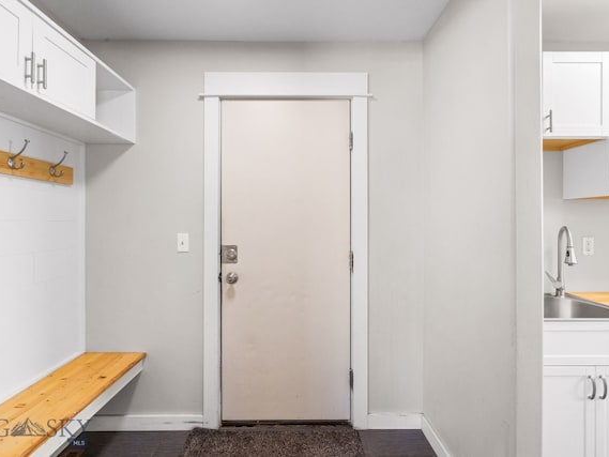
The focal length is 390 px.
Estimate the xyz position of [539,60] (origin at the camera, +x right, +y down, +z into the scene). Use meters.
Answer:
(0.85, -0.60, 1.42)

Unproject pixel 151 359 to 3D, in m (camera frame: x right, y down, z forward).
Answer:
(-0.93, 0.79, 2.40)

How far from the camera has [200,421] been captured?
2.39 m

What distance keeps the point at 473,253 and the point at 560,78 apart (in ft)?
3.46

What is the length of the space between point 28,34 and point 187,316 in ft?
5.24

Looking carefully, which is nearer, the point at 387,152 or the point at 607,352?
the point at 607,352

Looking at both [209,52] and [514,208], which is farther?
[209,52]

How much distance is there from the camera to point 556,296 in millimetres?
2244

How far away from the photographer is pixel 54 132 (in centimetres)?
208

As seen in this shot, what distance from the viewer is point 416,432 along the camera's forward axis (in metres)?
2.38

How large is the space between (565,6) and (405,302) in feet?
5.88

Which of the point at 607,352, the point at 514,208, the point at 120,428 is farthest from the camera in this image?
the point at 120,428

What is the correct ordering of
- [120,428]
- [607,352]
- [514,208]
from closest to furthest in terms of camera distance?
[514,208] → [607,352] → [120,428]

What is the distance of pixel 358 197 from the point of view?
7.88ft

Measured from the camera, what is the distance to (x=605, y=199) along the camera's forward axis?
2395 millimetres

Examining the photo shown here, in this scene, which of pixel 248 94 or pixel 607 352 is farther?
pixel 248 94

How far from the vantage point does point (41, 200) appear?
2.01 m

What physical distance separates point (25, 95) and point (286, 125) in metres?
1.33

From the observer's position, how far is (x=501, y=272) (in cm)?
152

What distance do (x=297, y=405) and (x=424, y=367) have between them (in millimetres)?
814

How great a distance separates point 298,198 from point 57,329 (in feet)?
4.99

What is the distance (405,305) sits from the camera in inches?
95.7

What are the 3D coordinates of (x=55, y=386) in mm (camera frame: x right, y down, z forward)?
(-1186, 753, 1875)
